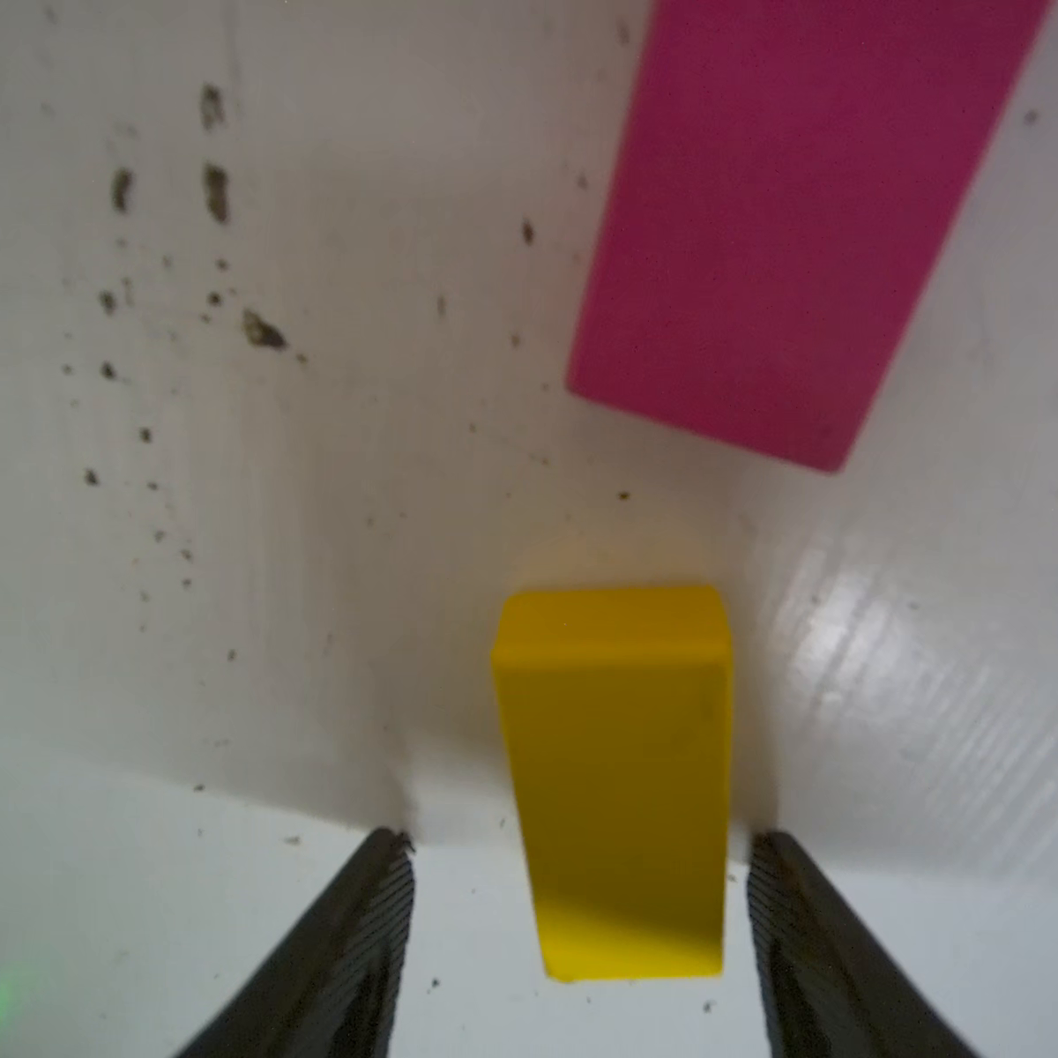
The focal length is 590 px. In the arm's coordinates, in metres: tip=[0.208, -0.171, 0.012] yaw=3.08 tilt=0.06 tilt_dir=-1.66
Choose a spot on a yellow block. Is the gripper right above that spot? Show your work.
Yellow block: at (615, 778)
Going straight down, the gripper lands at: (584, 860)
Offset right in the picture: about 0.003 m
Offset up in the picture: about 0.027 m
Picture right, in the arm's axes = (cos(yaw), sin(yaw)) = (cos(3.08), sin(3.08)) = (-0.998, 0.062)
Picture up, in the arm's axes = (-sin(yaw), cos(yaw)) = (-0.062, -0.998)
Move = offset right * picture right + offset up * picture up = 0.003 * (-0.998, 0.062) + 0.027 * (-0.062, -0.998) = (-0.005, -0.027) m
New position = tip + move = (0.208, -0.171) + (-0.005, -0.027) = (0.203, -0.198) m
Distance to move = sqrt((-0.005)^2 + (-0.027)^2) = 0.027 m
Lined up (within 0.02 m)? 0.027 >= 0.02, so no
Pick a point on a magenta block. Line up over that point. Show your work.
Magenta block: at (783, 230)
Going straight down, the gripper lands at: (584, 860)
Offset right in the picture: about 0.017 m
Offset up in the picture: about 0.085 m
Picture right, in the arm's axes = (cos(yaw), sin(yaw)) = (cos(3.08), sin(3.08)) = (-0.998, 0.062)
Picture up, in the arm's axes = (-sin(yaw), cos(yaw)) = (-0.062, -0.998)
Move = offset right * picture right + offset up * picture up = 0.017 * (-0.998, 0.062) + 0.085 * (-0.062, -0.998) = (-0.022, -0.084) m
New position = tip + move = (0.208, -0.171) + (-0.022, -0.084) = (0.186, -0.255) m
Distance to move = sqrt((-0.022)^2 + (-0.084)^2) = 0.087 m
Lined up already (within 0.02 m)? 0.087 >= 0.02, so no
